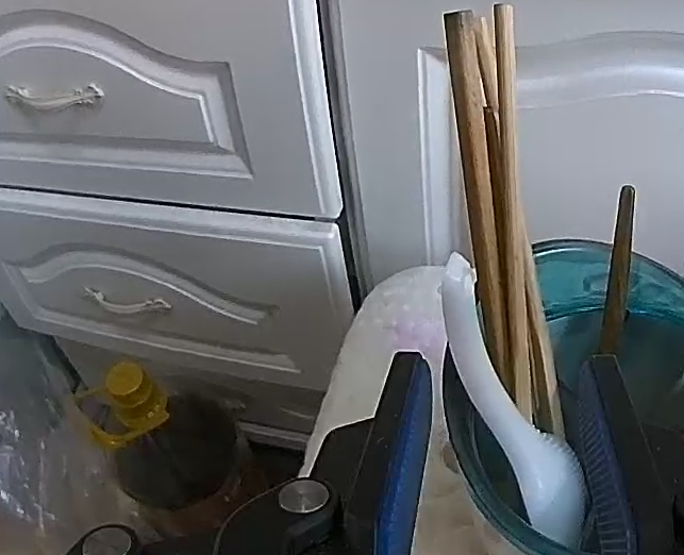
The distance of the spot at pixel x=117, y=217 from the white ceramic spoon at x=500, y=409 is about 422 mm.
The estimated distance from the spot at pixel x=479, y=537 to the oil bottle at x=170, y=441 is 452 mm.
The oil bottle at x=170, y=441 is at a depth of 671 mm.
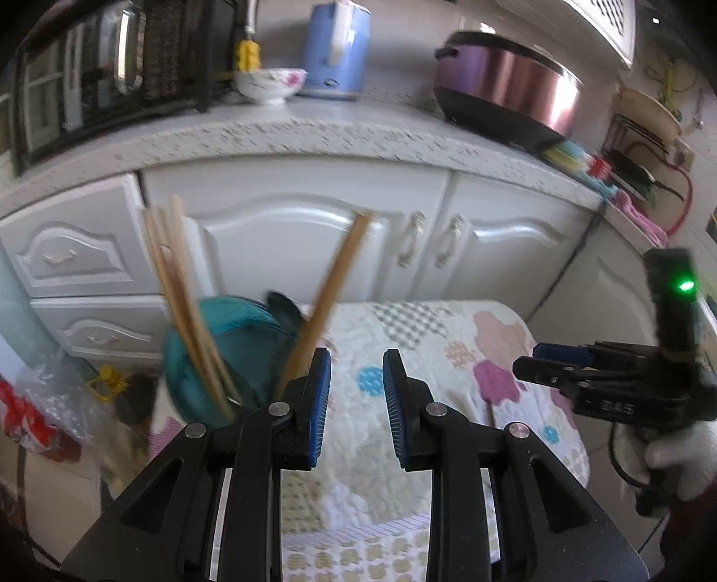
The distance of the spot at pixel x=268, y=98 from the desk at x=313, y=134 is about 178 mm.
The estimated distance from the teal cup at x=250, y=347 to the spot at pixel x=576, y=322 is 727 mm.
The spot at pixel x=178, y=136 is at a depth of 231 mm.
